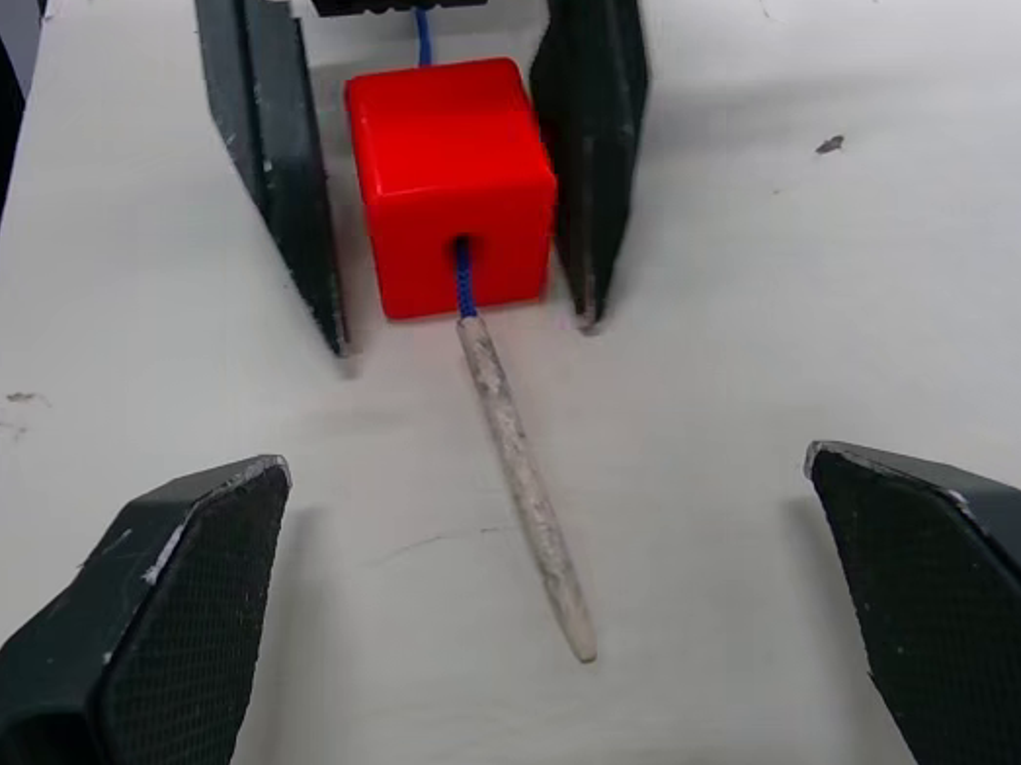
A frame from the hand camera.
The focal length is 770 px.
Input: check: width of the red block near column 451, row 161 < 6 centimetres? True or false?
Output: true
